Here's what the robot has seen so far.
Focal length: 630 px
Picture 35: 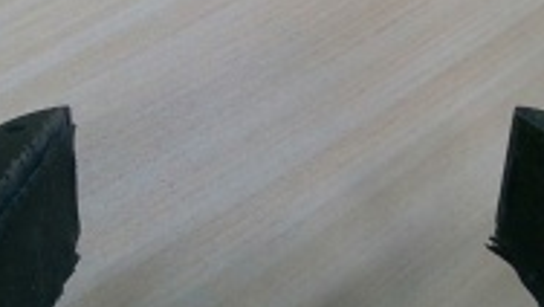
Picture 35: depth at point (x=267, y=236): 5.2 inches
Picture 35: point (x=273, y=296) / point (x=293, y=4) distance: 2.9 inches
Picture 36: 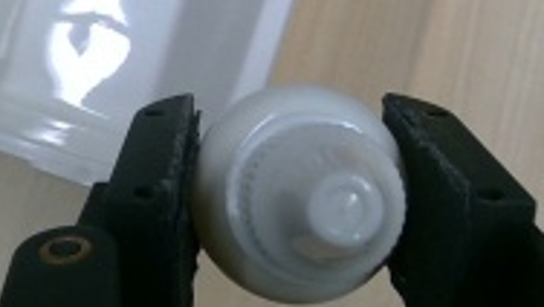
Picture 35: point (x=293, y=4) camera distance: 6.2 inches
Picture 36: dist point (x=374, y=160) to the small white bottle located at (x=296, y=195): 0.4 inches
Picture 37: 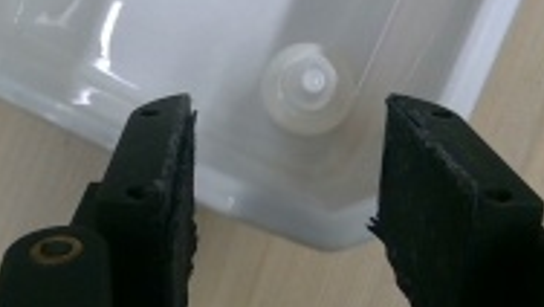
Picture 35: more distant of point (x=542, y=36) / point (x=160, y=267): Point (x=542, y=36)
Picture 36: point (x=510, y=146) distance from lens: 11.5 inches
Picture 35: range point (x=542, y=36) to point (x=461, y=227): 2.4 inches
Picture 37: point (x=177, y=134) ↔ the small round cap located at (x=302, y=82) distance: 6.6 inches
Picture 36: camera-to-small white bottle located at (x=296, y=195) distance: 3.2 inches
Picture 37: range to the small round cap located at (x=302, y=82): 10.1 inches
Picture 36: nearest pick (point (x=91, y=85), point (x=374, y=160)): Point (x=374, y=160)
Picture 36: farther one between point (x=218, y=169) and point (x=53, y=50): Point (x=53, y=50)
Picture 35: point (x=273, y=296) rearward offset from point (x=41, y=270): 1.8 inches
